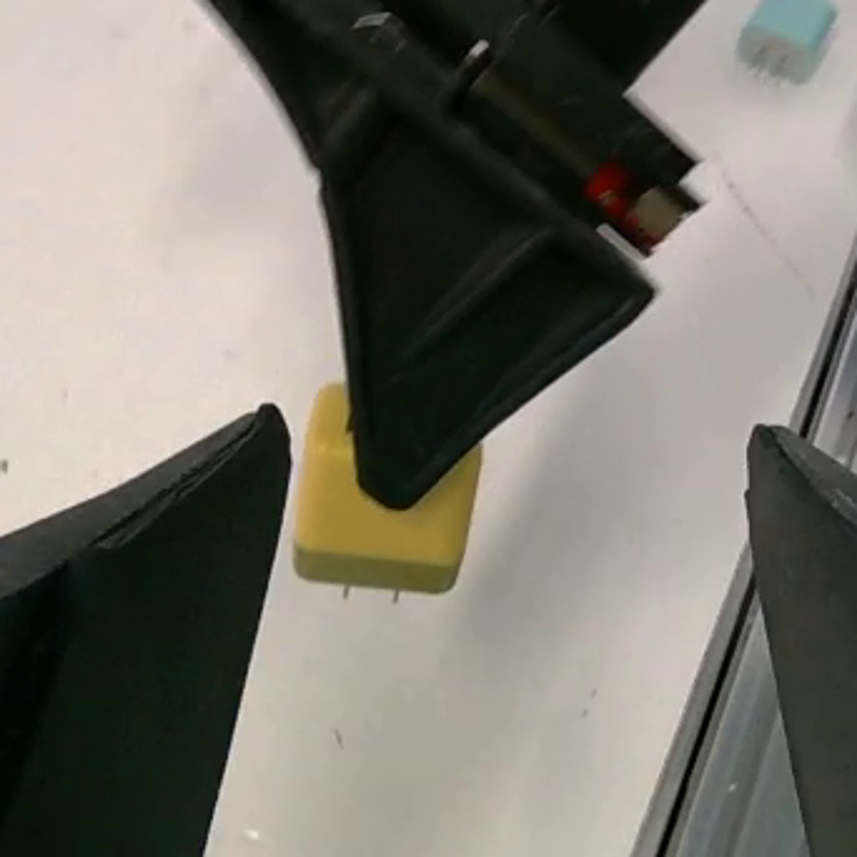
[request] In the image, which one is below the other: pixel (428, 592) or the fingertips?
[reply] pixel (428, 592)
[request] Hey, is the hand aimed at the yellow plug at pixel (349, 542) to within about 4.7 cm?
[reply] no
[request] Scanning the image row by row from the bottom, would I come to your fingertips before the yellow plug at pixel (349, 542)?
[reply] no
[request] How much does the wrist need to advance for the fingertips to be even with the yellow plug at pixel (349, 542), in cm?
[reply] 2 cm
